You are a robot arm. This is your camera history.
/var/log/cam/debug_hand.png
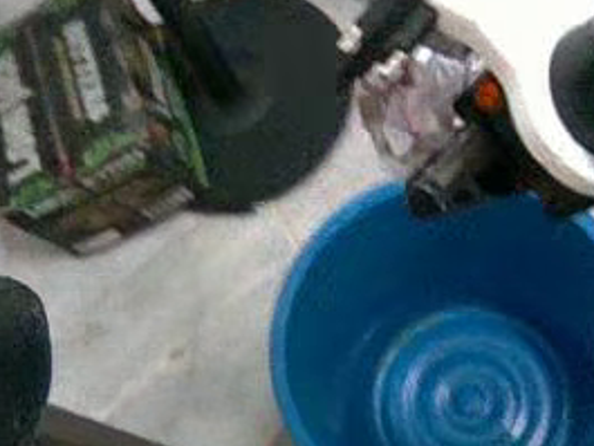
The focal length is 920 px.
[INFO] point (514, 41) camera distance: 28.3cm.
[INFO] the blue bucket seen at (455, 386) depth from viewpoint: 85.8cm.
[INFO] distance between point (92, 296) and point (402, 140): 71.4cm.
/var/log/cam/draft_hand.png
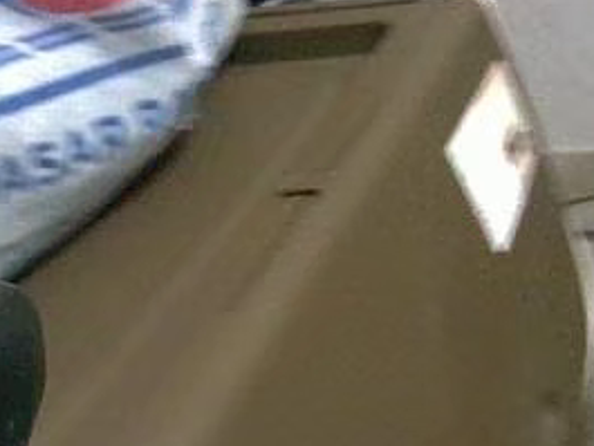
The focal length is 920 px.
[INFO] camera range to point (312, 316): 25.7cm.
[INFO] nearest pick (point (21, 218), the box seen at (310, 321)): The box seen at (310, 321).
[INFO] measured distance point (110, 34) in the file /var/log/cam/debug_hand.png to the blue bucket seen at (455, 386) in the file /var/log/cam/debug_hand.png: 48.7cm.
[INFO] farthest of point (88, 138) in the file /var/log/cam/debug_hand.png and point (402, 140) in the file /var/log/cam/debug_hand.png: Point (88, 138) in the file /var/log/cam/debug_hand.png.
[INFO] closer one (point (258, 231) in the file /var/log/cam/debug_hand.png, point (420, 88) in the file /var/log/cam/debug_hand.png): Point (420, 88) in the file /var/log/cam/debug_hand.png.
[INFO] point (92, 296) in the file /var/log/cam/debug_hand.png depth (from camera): 99.4cm.
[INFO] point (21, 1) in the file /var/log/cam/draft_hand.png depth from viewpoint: 30.2cm.
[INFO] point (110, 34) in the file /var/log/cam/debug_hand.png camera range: 92.9cm.
